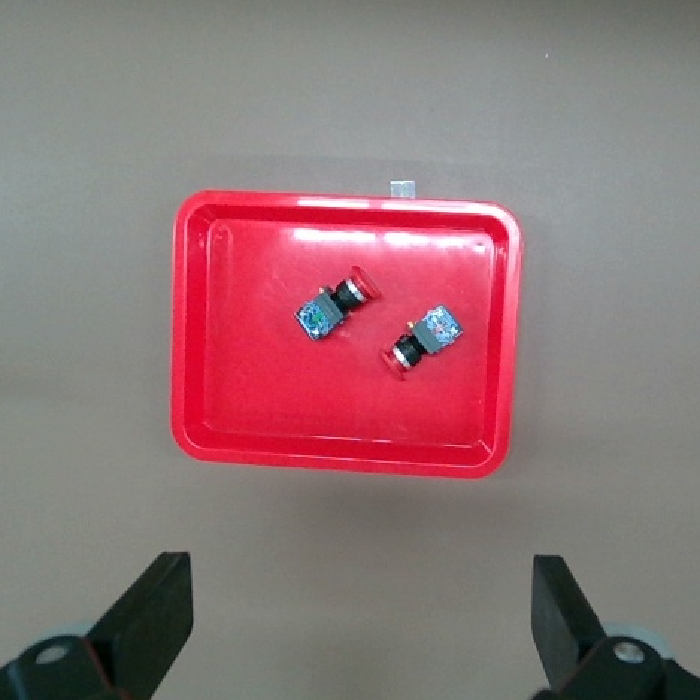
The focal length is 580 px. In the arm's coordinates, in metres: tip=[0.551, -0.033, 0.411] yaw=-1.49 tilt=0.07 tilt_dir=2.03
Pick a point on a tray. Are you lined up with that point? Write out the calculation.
Tray: at (261, 394)
Where the gripper would land: (415, 366)
Offset right in the picture ≈ -0.158 m
Offset up in the picture ≈ -0.031 m
Picture right, in the arm's axes = (cos(yaw), sin(yaw)) = (cos(-1.49), sin(-1.49)) = (0.081, -0.997)
Picture up, in the arm's axes = (-sin(yaw), cos(yaw)) = (0.997, 0.081)
Move = offset right × picture right + offset up × picture up = -0.158 × (0.081, -0.997) + (-0.031) × (0.997, 0.081) = (-0.044, 0.155) m
Goal = tip + move = (0.551, -0.033) + (-0.044, 0.155) = (0.507, 0.122) m
Distance to move = √((-0.044)² + 0.155²) = 0.161 m
Lined up (within 0.02 m)? 0.161 ≥ 0.02, so no
